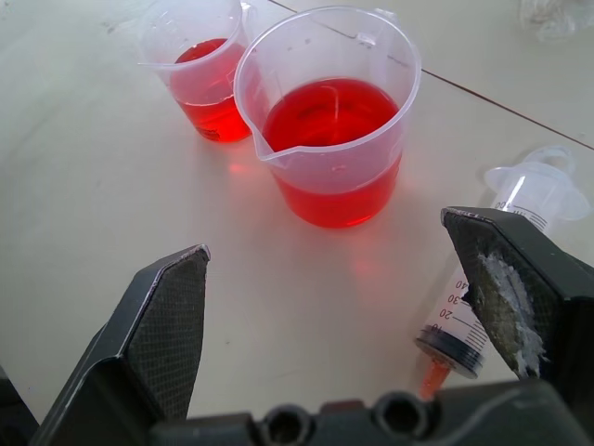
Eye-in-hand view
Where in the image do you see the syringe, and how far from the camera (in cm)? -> (461,316), 19.2 centimeters
